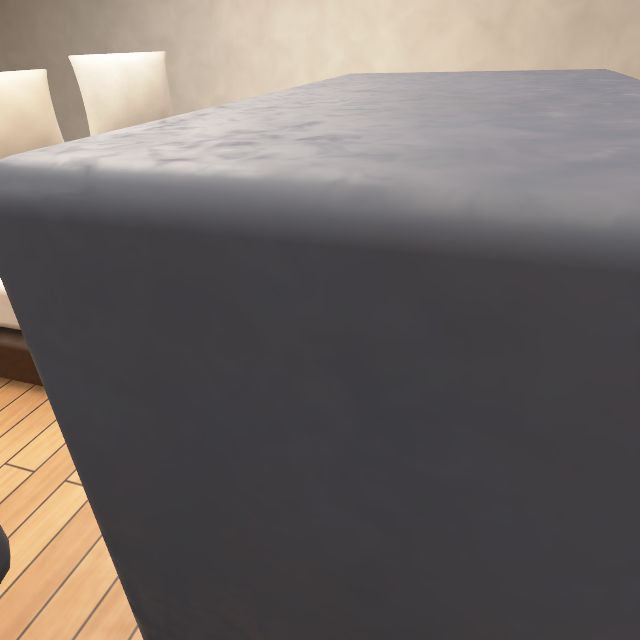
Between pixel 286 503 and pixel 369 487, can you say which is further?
pixel 286 503

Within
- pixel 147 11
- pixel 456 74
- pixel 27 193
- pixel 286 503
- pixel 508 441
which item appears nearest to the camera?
pixel 508 441

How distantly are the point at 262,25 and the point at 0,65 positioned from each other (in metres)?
3.804

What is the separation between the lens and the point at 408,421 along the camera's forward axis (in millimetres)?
271

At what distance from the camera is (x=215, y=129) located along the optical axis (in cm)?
37.5

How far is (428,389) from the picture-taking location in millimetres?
256

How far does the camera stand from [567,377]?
22.8 centimetres

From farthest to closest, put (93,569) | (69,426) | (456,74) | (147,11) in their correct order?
(147,11)
(93,569)
(456,74)
(69,426)

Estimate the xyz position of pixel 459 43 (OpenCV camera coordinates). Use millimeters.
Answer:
(1338, -2652, 4648)

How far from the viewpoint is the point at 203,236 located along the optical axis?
254 millimetres

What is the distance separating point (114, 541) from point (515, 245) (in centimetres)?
43.7

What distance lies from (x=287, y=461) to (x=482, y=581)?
0.488 ft

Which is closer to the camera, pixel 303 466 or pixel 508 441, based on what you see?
pixel 508 441

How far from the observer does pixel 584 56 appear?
4.395m

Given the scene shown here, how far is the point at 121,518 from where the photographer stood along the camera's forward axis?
0.425 meters

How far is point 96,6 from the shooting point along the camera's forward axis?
5.585 metres

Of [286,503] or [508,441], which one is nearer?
[508,441]

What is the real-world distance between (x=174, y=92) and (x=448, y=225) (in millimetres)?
6438

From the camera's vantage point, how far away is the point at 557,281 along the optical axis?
208 millimetres

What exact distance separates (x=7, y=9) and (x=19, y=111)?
4.882 m

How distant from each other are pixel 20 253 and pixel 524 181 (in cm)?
29.3

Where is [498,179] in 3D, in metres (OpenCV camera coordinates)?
(0.081, -0.064, 0.220)

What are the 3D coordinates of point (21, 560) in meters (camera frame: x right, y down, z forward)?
(-0.894, 0.720, 1.451)
